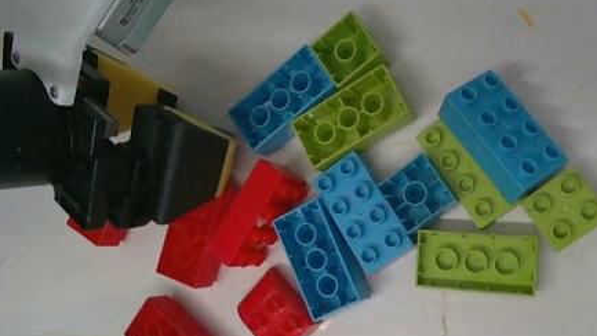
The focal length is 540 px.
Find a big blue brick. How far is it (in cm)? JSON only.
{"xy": [481, 112], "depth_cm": 27.0}
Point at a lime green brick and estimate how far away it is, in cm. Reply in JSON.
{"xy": [366, 110], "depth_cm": 30.0}
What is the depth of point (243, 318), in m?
0.325
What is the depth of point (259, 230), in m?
0.318
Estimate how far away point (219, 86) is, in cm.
35.5
